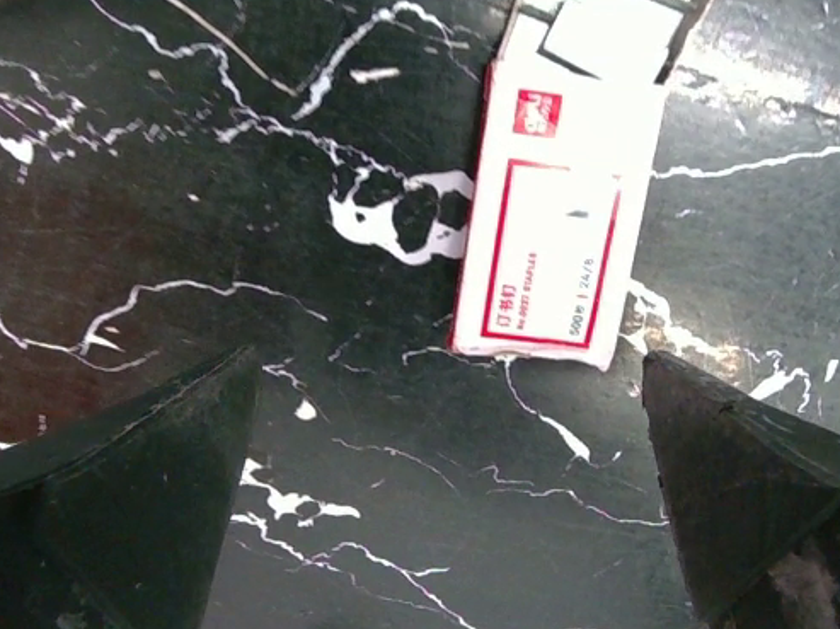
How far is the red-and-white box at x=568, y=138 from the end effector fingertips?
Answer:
2.3 in
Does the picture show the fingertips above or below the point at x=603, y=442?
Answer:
above
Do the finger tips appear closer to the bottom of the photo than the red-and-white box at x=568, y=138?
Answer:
yes
